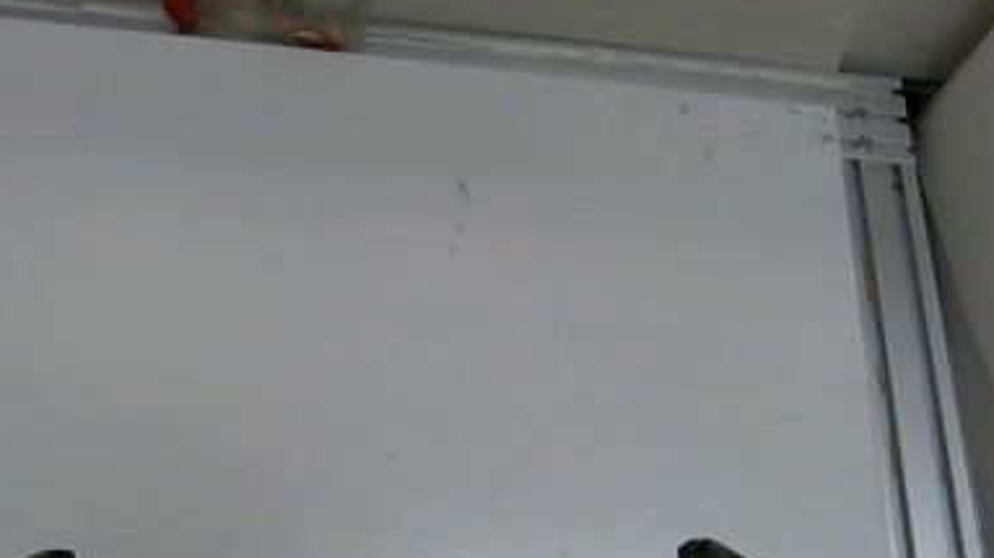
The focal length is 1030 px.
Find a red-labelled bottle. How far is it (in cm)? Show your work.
Position in the image: (307, 3)
Opposite edges: (164, 3), (364, 3)
Apparent size = 364 − 164 = 200 px
Physical size ≈ 15.1 cm
Distance = focal length × physical size ÷ apparent size = 1030 × 15.1 ÷ 200 = 77.8 cm
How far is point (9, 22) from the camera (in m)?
0.74
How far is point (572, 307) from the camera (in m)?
0.64
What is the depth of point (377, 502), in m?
0.57
